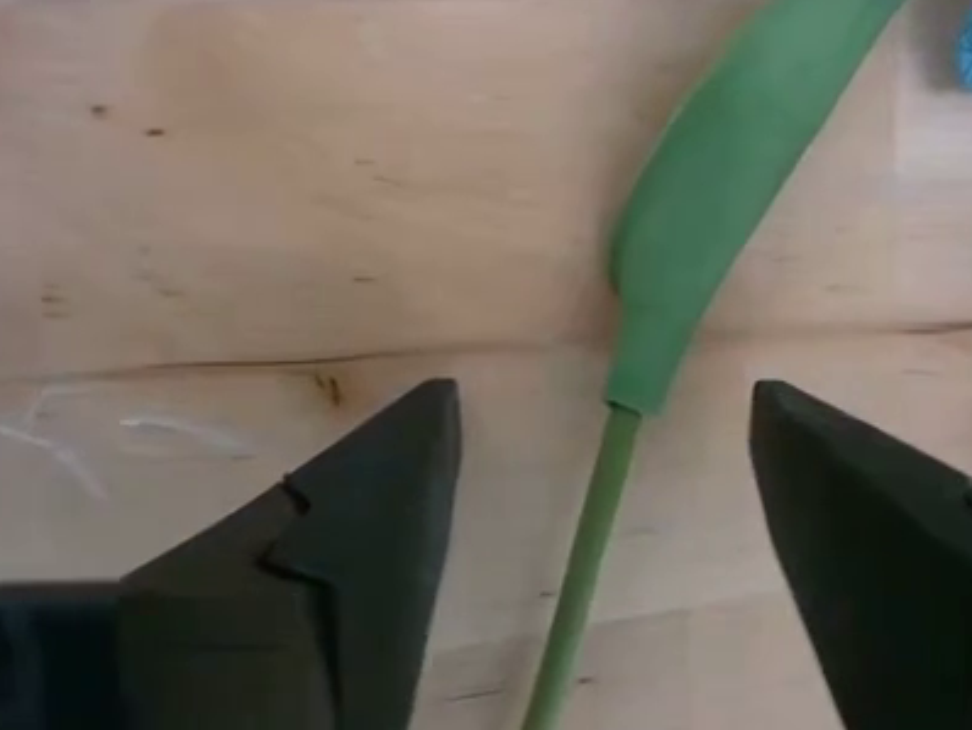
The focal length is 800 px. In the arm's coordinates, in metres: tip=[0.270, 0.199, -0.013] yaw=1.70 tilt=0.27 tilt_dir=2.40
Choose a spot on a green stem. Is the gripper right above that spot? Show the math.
Green stem: pixel (606, 484)
Spot straight below the gripper: (623, 419)
Offset right in the picture: about -0.003 m
Offset up in the picture: about -0.009 m
Picture right, in the arm's axes = (cos(yaw), sin(yaw)) = (cos(1.70), sin(1.70)) = (-0.129, 0.992)
Picture up, in the arm's axes = (-sin(yaw), cos(yaw)) = (-0.992, -0.129)
Move = offset right * picture right + offset up * picture up = -0.003 * (-0.129, 0.992) + (-0.009) * (-0.992, -0.129) = (0.009, -0.002) m
Goal = tip + move = (0.270, 0.199) + (0.009, -0.002) = (0.279, 0.197) m
Length of the move = sqrt(0.009^2 + (-0.002)^2) = 0.009 m
Lined up (within 0.02 m)? 0.009 < 0.02, so yes
